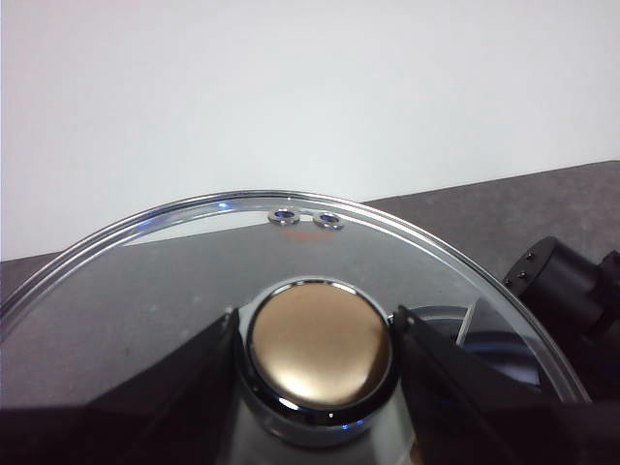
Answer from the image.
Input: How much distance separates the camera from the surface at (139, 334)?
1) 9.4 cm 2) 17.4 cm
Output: 2
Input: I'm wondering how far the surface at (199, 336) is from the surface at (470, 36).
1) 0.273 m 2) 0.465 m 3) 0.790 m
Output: 3
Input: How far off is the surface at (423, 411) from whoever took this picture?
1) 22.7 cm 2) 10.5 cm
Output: 2
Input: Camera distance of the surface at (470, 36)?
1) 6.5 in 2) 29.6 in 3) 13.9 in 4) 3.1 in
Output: 2
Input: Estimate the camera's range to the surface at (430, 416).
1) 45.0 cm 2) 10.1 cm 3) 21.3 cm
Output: 2
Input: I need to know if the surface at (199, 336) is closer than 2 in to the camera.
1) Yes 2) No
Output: 2
